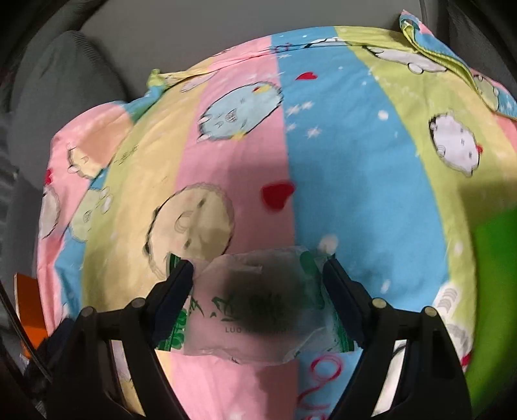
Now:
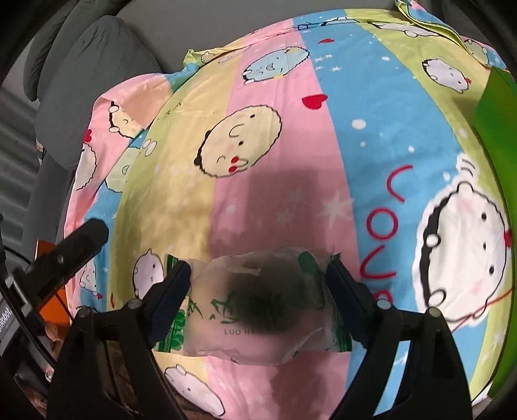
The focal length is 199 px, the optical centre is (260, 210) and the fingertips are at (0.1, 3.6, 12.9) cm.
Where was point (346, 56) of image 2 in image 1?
[330, 108]
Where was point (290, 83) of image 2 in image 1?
[250, 154]
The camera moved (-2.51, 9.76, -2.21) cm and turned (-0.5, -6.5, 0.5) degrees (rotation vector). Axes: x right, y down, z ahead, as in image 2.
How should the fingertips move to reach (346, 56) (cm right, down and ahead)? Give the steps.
Match in image 1: (330, 108)
Lens distortion: too large to triangulate
Depth by eye ~ 18.1 cm
Right of the camera ~ 11.3 cm
Down from the camera ~ -20.1 cm
From the fingertips = (right, down, depth) - fingertips = (11.3, -20.1, 18.1) - (0.1, 3.6, 12.9) = (11.2, -23.7, 5.2) cm
Would closing now pinch that exact spot? no
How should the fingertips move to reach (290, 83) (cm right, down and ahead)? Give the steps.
Match in image 1: (250, 154)
Lens distortion: too large to triangulate
Depth by eye ~ 19.9 cm
Right of the camera ~ 3.6 cm
Down from the camera ~ -15.1 cm
From the fingertips = (right, down, depth) - fingertips = (3.6, -15.1, 19.9) - (0.1, 3.6, 12.9) = (3.5, -18.7, 7.0) cm
Would closing now pinch that exact spot? no
